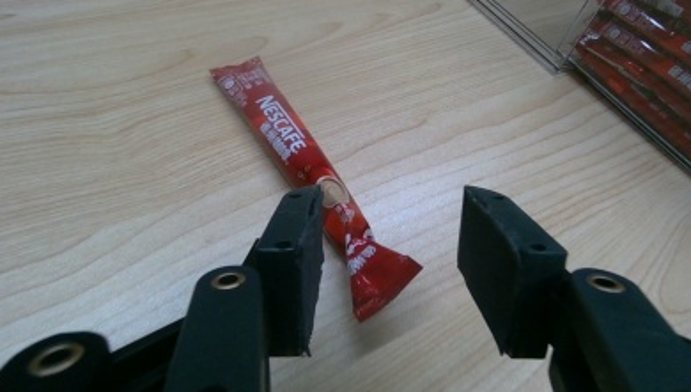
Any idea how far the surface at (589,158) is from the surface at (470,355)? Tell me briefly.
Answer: Between the surface at (589,158) and the surface at (470,355), the distance is 132 millimetres.
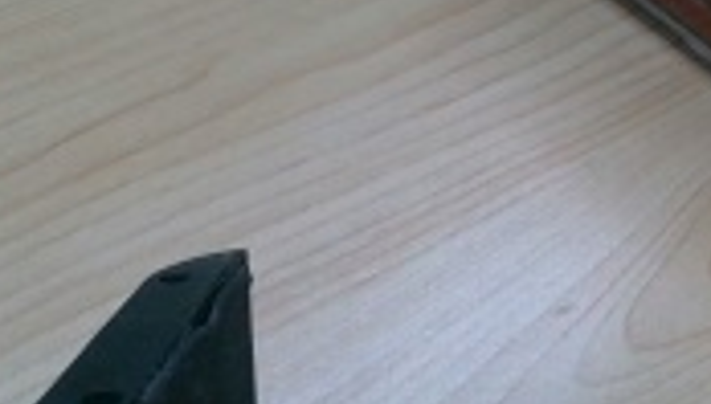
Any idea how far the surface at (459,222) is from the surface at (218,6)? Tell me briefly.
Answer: Between the surface at (459,222) and the surface at (218,6), the distance is 103 millimetres.
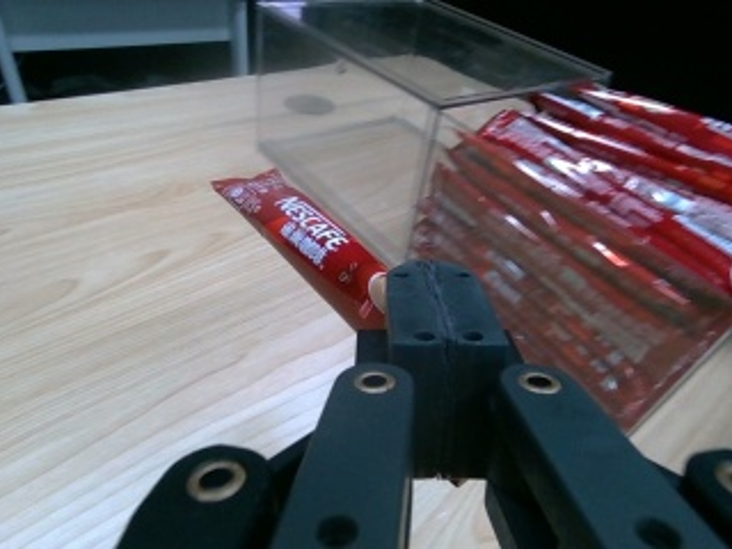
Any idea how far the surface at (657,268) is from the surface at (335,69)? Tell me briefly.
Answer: Between the surface at (657,268) and the surface at (335,69), the distance is 202 millimetres.
